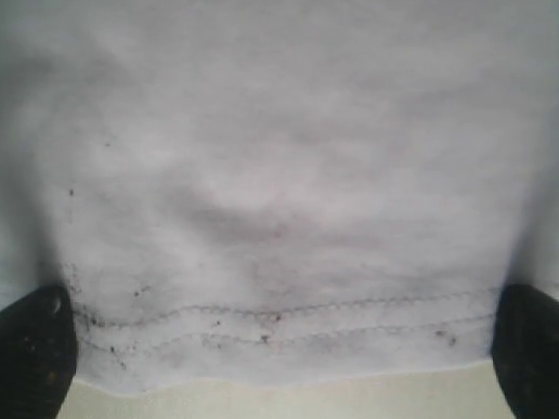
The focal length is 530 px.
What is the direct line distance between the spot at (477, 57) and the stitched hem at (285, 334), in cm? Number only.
7.2

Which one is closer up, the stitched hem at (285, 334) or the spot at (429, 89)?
spot at (429, 89)

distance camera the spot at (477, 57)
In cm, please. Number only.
10.1

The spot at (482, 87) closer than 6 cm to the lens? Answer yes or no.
No

